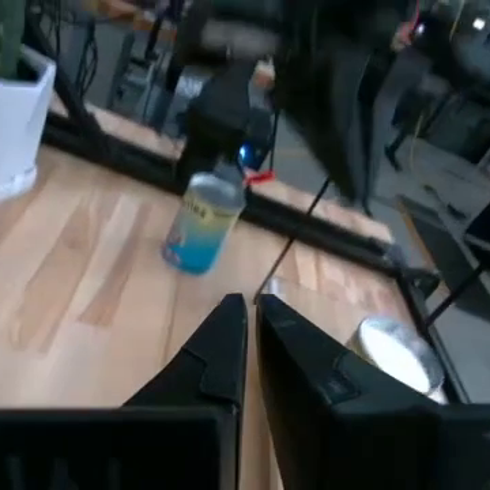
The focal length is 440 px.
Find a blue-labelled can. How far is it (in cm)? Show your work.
Pixel: (213, 204)
Edge pixels: (185, 271), (223, 178)
Apparent size = sqrt((223 - 185)**2 + (271 - 178)**2) = 100 px
Actual size ~ 11.6 cm
Distance from the camera = focal length * actual size / apparent size = 440 * 11.6 / 100 = 51.0 cm
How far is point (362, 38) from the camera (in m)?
0.221
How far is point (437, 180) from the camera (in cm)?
444.4
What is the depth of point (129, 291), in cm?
46.1
